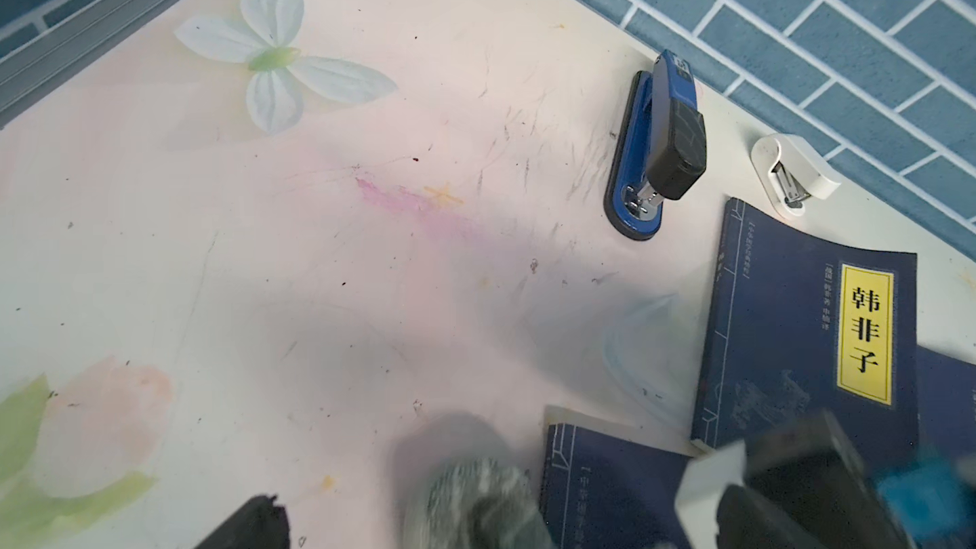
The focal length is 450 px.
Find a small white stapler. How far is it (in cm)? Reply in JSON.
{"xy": [794, 171], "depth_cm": 35.4}
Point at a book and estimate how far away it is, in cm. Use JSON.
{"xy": [811, 332], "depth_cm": 29.7}
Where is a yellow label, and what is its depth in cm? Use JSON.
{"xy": [865, 337], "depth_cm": 29.5}
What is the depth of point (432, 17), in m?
0.331
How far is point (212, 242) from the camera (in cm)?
21.3
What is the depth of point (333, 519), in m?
0.181
